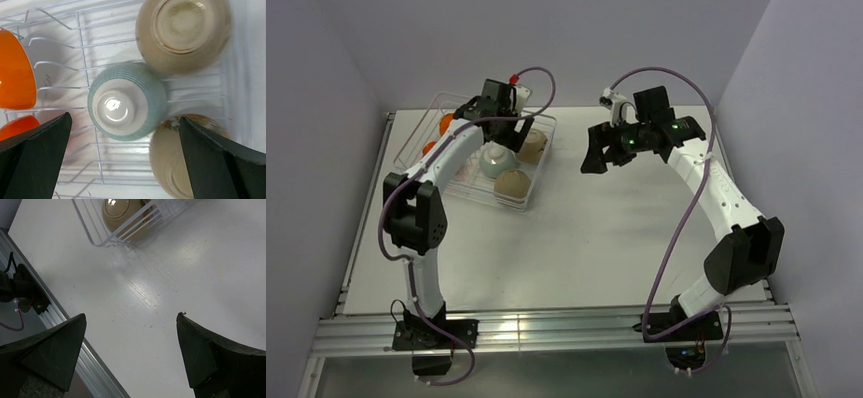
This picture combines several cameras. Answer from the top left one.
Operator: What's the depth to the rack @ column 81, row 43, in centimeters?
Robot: 29.4
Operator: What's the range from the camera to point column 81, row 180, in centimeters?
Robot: 35.1
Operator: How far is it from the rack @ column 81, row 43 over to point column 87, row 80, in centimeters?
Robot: 5.9
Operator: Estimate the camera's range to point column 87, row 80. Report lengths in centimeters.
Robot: 30.8
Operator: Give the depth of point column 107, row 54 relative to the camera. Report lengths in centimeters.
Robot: 29.2
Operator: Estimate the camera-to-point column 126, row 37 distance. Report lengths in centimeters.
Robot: 28.0
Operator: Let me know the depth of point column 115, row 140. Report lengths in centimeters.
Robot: 31.8
